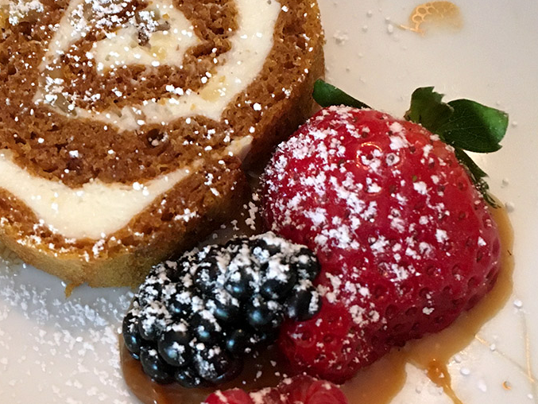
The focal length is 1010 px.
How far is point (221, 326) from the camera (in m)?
0.149
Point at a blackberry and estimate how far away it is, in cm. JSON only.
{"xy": [218, 307], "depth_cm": 14.8}
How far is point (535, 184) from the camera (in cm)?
17.0
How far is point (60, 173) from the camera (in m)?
0.170
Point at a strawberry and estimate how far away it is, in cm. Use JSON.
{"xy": [380, 231], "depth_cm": 14.9}
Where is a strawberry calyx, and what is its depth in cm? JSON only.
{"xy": [443, 124], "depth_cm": 16.0}
